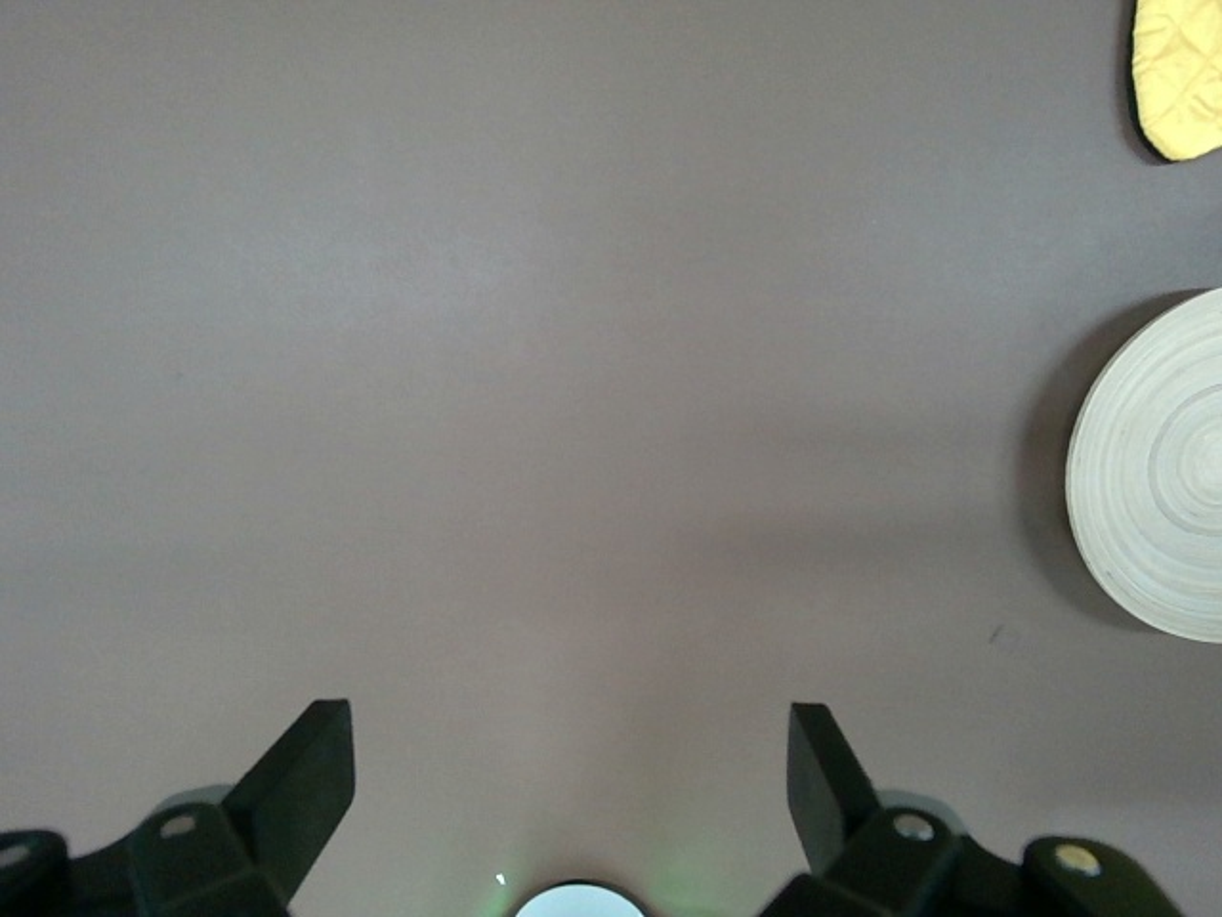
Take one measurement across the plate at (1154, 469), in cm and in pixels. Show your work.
Real size ≈ 24.5 cm
Opposite edges: (1142, 327), (1142, 619)
Size in pixels = 619 − 327 = 292 px
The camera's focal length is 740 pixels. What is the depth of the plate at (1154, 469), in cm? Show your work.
Depth = focal length × real size ÷ size in pixels = 740 × 24.5 ÷ 292 = 62.1 cm
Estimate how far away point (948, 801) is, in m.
0.690
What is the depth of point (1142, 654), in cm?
66.4
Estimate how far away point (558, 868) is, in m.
0.708
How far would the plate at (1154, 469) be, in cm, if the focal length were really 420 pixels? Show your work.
Depth = focal length × real size ÷ size in pixels = 420 × 24.5 ÷ 292 = 35.2 cm
